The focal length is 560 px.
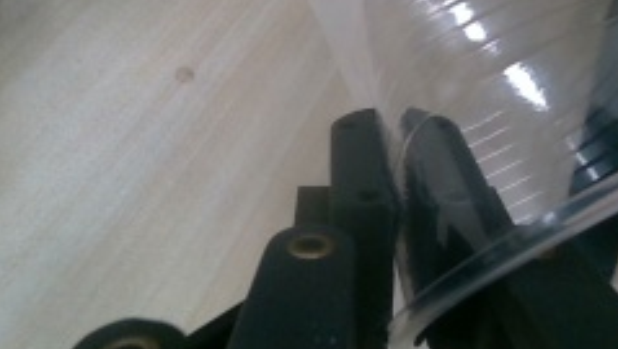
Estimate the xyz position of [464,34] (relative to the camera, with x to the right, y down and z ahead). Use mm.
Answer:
(26, -23, 89)

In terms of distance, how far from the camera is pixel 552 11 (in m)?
0.084

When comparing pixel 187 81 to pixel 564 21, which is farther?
pixel 187 81

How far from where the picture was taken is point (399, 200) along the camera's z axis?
87mm

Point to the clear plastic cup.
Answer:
(510, 71)

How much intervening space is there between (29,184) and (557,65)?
0.466 feet

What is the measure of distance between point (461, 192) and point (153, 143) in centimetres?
12.2

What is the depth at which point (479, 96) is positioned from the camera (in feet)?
0.279

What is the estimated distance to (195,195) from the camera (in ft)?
0.580

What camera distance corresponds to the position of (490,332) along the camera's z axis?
0.075 meters

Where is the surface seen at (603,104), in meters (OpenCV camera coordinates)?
(0.041, -0.010, 0.075)

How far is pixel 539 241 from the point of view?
0.069 m

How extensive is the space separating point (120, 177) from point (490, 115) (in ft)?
0.397

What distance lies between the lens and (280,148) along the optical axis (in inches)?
7.55

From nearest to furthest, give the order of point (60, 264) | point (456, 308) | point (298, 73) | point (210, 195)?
point (456, 308)
point (60, 264)
point (210, 195)
point (298, 73)

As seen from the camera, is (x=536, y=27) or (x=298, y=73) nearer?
(x=536, y=27)

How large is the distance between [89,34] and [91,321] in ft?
0.293

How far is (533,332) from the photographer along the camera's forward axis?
6.1 centimetres
